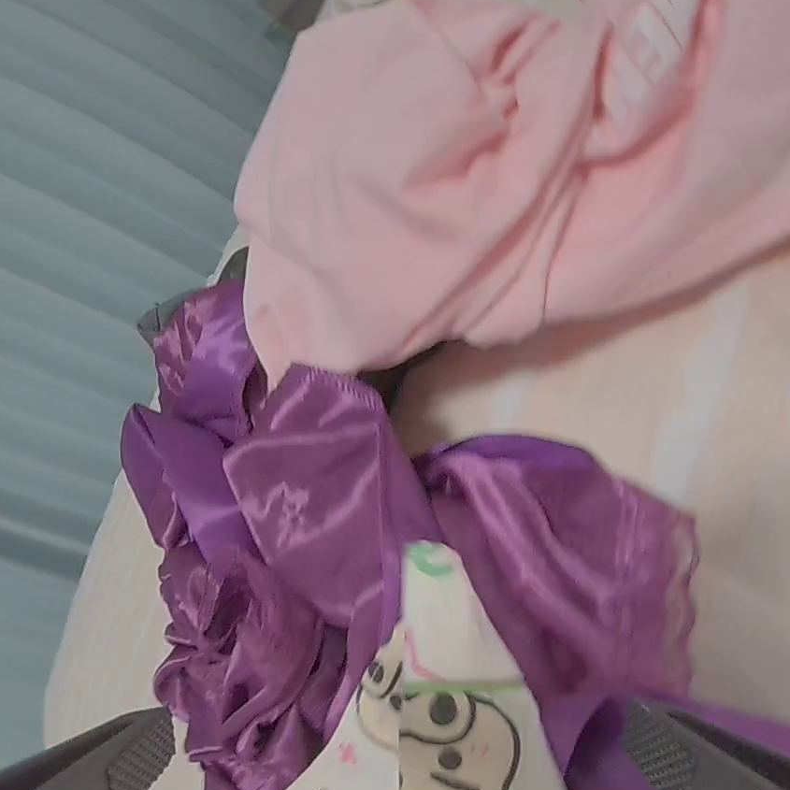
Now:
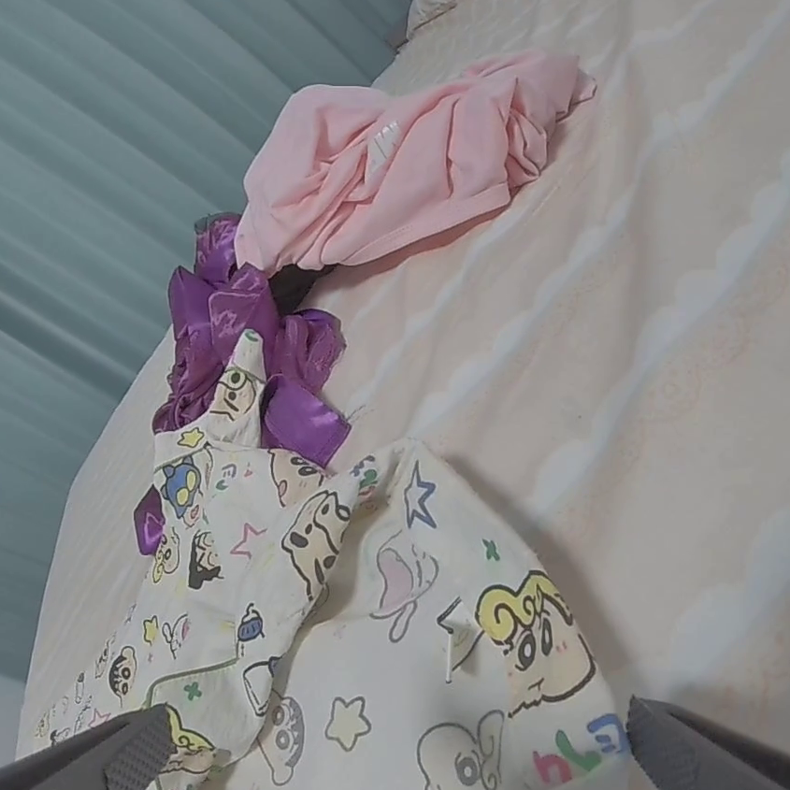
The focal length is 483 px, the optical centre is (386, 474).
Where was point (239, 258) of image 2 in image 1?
[269, 360]
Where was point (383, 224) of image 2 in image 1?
[723, 196]
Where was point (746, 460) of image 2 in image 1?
out of view
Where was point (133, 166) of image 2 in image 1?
[30, 301]
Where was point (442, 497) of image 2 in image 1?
out of view
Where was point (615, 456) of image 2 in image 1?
out of view
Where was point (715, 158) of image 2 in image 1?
out of view
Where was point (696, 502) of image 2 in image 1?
out of view
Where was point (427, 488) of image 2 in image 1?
out of view
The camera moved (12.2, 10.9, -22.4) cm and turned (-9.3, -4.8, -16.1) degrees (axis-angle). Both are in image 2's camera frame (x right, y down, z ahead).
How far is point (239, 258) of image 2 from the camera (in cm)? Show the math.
In image 1: (269, 360)
Lens distortion: too large to triangulate
Estimated depth ≈ 41.1 cm
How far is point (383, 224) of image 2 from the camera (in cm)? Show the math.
In image 1: (723, 196)
Lens distortion: too large to triangulate
Estimated depth ≈ 30.9 cm
